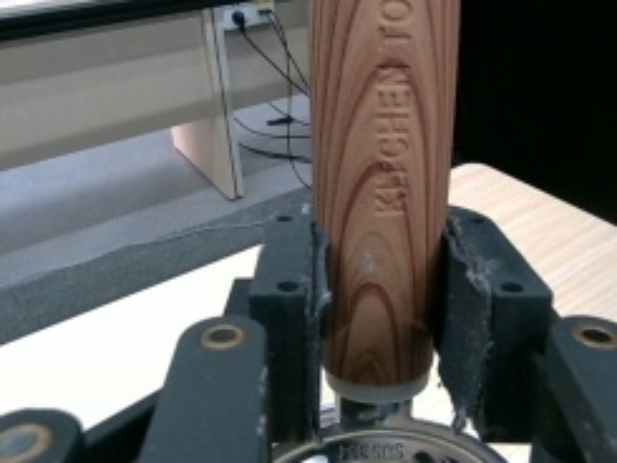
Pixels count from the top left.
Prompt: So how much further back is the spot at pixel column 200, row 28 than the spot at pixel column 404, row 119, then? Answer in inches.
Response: 71.0 inches

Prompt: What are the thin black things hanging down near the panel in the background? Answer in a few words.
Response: Electrical cables.

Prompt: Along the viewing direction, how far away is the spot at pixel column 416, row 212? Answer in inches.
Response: 3.7 inches

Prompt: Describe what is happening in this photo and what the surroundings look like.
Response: A dark gripper is holding a kitchen tool by its wood-grained handle above a light wooden table, with a metal part of the tool visible at the bottom. Behind it are a grey floor, some black cables and a pale panel under another desk.

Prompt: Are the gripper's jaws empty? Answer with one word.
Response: No

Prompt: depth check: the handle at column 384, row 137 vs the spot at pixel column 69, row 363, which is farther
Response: The spot at pixel column 69, row 363

